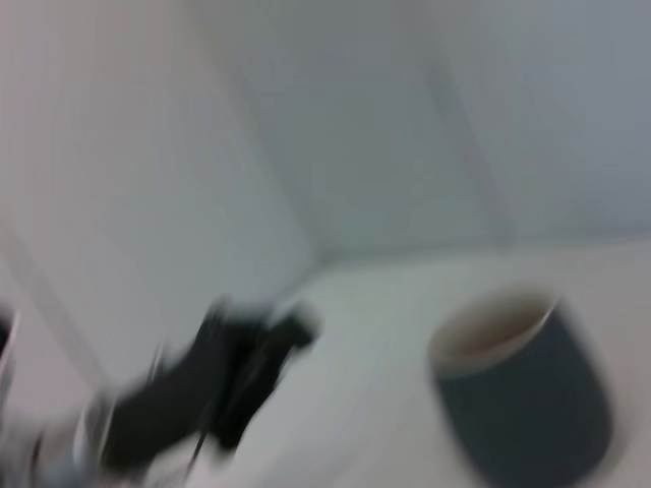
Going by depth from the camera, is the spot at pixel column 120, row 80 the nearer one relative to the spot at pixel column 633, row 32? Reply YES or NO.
NO
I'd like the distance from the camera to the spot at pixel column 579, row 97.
0.535m
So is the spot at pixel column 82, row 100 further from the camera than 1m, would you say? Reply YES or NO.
NO
